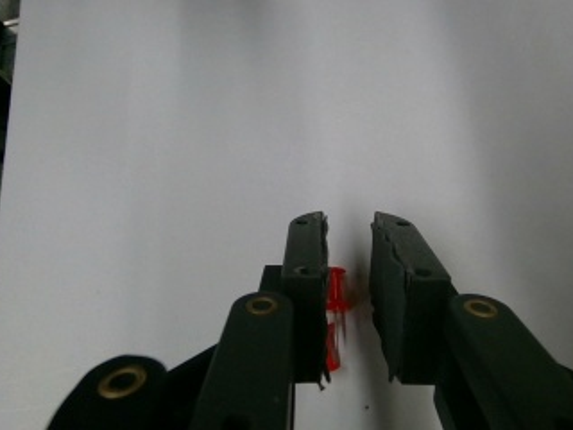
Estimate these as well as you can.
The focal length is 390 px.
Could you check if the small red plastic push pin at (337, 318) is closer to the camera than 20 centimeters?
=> Yes.
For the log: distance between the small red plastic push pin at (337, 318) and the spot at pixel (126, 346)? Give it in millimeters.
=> Approx. 70 millimeters.
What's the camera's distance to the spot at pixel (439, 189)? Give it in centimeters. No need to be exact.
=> Approx. 12 centimeters.
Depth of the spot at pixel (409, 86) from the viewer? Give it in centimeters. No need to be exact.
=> Approx. 13 centimeters.
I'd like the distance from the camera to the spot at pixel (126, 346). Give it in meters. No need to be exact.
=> Approx. 0.13 meters.
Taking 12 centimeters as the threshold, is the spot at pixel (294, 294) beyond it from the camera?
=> No.
